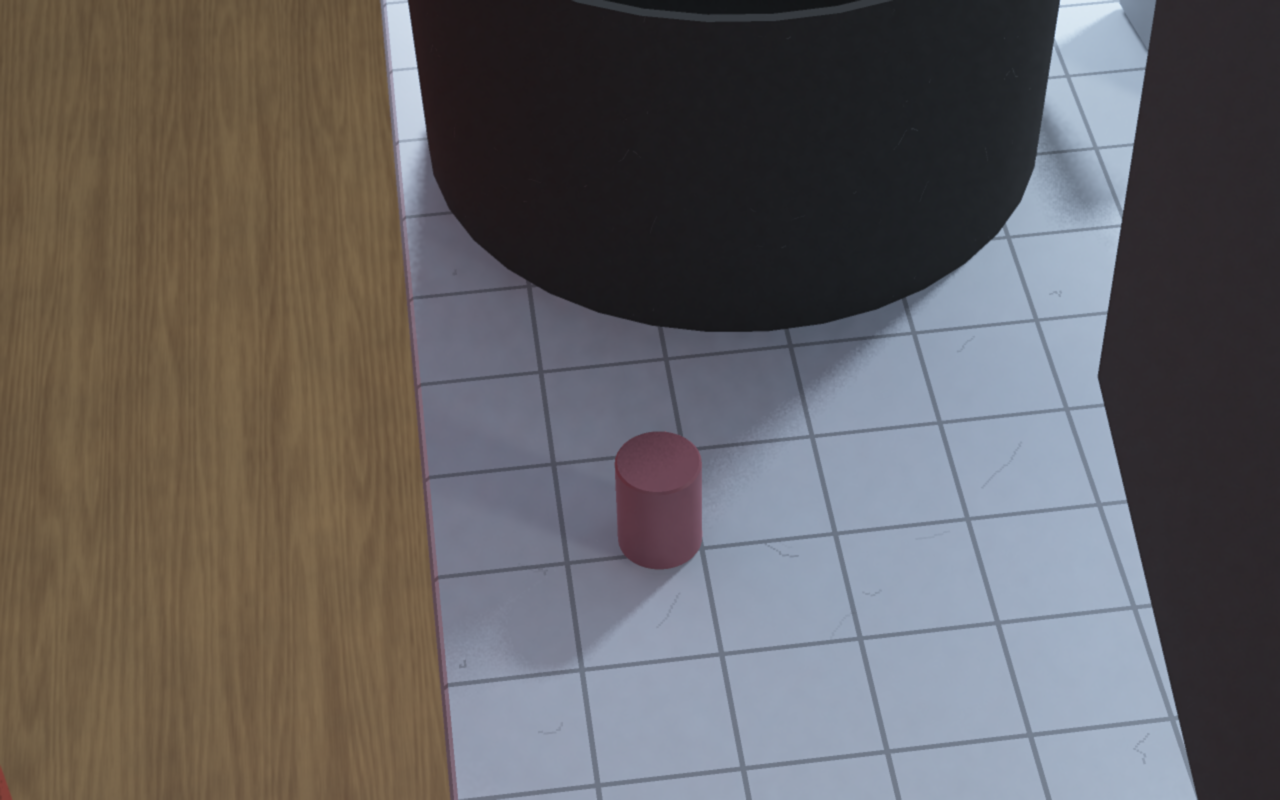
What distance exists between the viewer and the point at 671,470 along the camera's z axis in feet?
2.13

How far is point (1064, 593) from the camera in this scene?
657mm

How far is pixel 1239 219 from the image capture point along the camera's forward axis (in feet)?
1.52

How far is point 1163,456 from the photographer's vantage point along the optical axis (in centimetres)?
53.7

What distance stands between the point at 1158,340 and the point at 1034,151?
237mm

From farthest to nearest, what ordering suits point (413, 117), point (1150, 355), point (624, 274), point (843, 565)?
point (413, 117)
point (624, 274)
point (843, 565)
point (1150, 355)

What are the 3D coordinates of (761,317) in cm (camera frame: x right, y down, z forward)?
(3.5, -2.4, 72.4)

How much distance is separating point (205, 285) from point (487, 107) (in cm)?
112.3

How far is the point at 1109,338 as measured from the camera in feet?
1.93

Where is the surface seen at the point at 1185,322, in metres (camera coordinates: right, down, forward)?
(0.112, -0.016, 0.511)

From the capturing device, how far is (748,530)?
2.215ft

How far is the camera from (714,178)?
68.4 centimetres

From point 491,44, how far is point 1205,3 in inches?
9.92

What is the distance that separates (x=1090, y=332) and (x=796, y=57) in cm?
13.4

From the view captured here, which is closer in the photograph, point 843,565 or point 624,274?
point 843,565

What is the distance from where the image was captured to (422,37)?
0.73 meters

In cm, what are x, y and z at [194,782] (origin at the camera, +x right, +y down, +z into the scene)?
(-26.6, 22.9, 149.2)

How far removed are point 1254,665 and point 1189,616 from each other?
52mm

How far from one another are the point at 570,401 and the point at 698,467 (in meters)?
0.07

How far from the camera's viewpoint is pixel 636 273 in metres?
0.72

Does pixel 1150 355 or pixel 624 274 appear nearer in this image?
pixel 1150 355

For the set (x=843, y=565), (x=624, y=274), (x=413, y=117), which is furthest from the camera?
(x=413, y=117)
